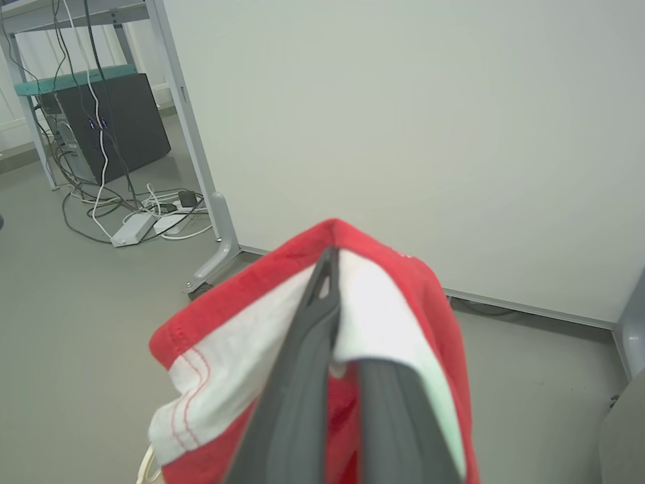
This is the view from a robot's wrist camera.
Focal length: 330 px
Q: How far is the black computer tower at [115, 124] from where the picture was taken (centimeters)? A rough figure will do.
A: Maybe 174 centimeters.
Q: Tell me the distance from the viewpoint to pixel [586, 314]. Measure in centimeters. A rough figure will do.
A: Estimated at 61 centimeters.
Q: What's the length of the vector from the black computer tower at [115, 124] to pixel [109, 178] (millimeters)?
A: Just about 286 millimeters.
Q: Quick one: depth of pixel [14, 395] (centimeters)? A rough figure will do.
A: About 72 centimeters.
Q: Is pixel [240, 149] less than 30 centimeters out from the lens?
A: no
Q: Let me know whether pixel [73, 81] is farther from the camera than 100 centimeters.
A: yes
